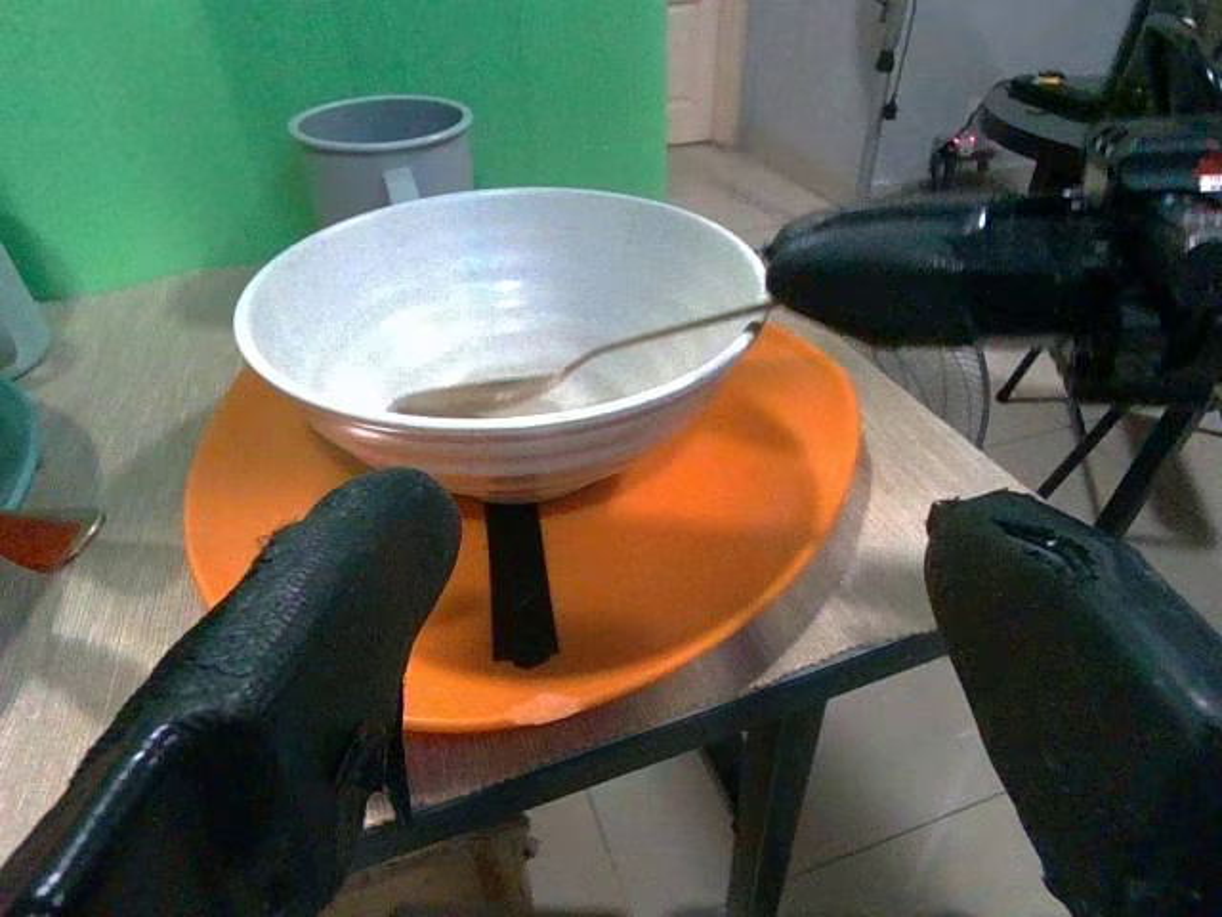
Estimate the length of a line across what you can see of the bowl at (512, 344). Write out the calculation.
Real size ≈ 13.2 cm
Opposite edges: (239, 344), (749, 344)
Size in the image = 749 - 239 = 510 px
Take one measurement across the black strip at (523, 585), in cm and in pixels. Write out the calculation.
Real size ≈ 1.5 cm
Opposite edges: (491, 587), (547, 584)
Size in the image = sqrt((547 - 491)^2 + (587 - 584)^2) = 56 px
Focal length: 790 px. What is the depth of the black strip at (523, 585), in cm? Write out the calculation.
Depth = focal length * real size / size in the image = 790 * 1.5 / 56 = 21.2 cm
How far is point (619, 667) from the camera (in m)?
0.191
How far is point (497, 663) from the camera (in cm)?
19.5
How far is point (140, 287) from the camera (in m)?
0.402
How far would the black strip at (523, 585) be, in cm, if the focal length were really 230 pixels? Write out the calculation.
Depth = focal length * real size / size in the image = 230 * 1.5 / 56 = 6.2 cm
